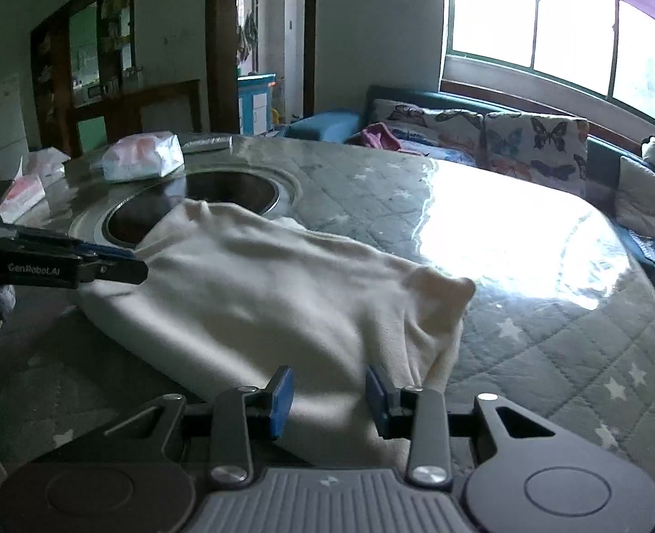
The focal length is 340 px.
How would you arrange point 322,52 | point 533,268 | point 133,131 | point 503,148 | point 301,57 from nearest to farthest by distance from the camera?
point 533,268 → point 503,148 → point 322,52 → point 133,131 → point 301,57

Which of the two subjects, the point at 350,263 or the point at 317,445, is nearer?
the point at 317,445

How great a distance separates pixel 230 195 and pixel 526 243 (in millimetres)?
370

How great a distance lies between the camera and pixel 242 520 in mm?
40

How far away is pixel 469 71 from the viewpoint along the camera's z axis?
2061mm

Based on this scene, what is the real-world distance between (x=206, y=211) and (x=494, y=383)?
276 mm

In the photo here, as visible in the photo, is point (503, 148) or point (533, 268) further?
point (503, 148)

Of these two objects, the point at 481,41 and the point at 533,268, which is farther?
the point at 481,41

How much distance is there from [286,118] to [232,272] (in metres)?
4.39

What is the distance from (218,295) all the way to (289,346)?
6.7 cm

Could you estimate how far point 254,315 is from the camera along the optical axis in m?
0.20

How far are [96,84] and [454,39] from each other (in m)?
4.35

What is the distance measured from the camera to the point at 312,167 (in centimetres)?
51.7

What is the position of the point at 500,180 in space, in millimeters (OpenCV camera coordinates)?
(298, -153, 526)

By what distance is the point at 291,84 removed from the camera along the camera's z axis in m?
3.96

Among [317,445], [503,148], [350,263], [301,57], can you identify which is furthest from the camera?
[301,57]

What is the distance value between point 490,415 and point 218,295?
0.18 metres

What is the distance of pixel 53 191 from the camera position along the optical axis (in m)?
0.49

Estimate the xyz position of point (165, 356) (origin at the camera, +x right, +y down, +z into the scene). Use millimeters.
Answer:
(-95, 51, 179)

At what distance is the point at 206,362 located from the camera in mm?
172

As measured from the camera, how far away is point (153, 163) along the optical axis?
468 millimetres

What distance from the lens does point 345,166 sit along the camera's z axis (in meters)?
0.52

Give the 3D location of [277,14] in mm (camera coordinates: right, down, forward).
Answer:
(-605, -3133, 3360)
